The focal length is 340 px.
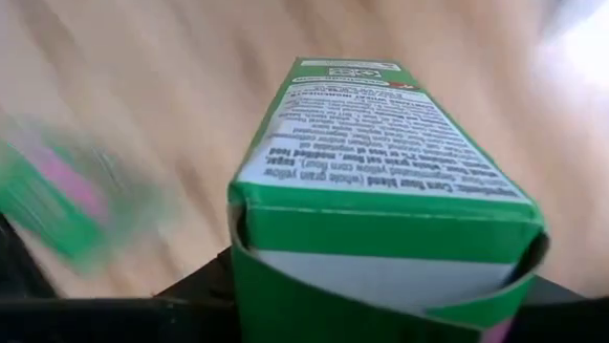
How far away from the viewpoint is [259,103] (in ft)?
1.02

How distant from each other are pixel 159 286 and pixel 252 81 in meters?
0.20

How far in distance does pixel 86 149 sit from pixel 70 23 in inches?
4.33

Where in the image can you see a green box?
(382,189)

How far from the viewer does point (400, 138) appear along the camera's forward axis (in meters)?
0.06

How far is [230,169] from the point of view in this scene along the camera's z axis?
309 millimetres

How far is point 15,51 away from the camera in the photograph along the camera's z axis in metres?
0.30

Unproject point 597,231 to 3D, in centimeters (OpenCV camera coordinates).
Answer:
(29.7, 6.0, 33.2)

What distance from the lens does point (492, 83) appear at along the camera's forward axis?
323mm

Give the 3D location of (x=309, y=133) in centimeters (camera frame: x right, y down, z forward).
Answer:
(0.1, -0.7, 6.5)

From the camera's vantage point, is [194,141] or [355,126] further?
[194,141]

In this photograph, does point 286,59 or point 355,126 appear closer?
point 355,126

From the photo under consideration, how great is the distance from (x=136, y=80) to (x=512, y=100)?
0.35m

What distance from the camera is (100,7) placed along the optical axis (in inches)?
11.83

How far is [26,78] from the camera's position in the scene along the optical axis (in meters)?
0.30

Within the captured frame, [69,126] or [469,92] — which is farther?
[469,92]

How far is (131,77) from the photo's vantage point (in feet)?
0.99

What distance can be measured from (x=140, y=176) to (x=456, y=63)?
31.0 centimetres
